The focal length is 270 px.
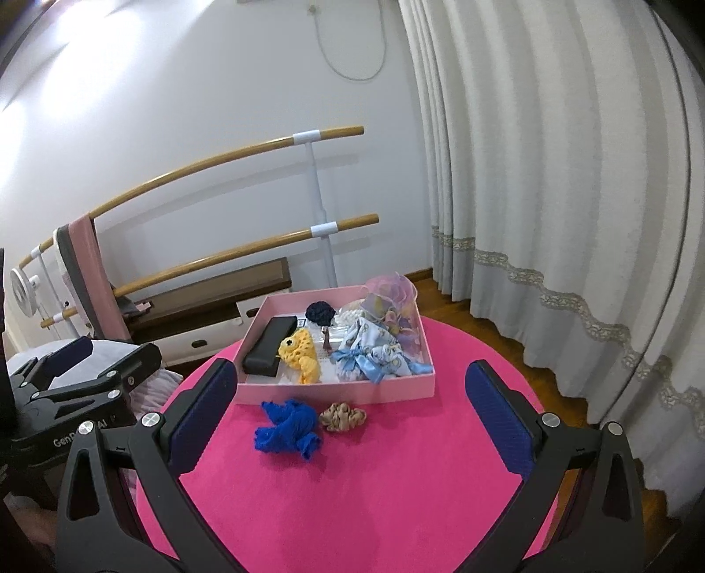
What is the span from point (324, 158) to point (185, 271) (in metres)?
0.99

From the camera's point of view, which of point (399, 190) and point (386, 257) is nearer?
point (399, 190)

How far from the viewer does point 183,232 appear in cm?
137.5

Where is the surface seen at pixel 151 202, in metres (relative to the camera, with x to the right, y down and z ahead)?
(-1.159, -0.483, 1.225)

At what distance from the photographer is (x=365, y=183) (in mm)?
1587

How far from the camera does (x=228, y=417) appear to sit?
1.075 ft

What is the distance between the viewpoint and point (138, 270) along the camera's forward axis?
1361mm

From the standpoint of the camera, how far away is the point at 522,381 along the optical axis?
30.2 centimetres

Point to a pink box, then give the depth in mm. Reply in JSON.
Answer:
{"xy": [334, 390], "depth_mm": 313}

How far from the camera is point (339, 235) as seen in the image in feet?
5.57

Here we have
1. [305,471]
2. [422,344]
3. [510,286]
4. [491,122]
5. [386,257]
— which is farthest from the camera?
[386,257]

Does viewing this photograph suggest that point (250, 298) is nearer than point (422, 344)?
No

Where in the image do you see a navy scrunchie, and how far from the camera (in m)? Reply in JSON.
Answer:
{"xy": [321, 312], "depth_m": 0.487}

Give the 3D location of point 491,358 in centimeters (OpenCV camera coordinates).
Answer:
(21.0, 10.9, 35.3)

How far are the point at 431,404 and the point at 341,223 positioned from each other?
111.4 cm

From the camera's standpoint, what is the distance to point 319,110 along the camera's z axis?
1.30 metres

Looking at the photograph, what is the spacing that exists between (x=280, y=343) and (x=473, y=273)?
1.24 m

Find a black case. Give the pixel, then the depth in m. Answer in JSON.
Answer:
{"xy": [268, 345], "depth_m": 0.416}

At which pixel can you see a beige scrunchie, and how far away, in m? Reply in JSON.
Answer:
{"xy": [342, 416], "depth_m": 0.284}

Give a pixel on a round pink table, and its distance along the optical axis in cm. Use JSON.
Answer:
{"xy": [374, 484], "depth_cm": 22.8}

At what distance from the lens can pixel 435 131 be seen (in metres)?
1.24

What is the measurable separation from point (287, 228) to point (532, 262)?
1324 mm
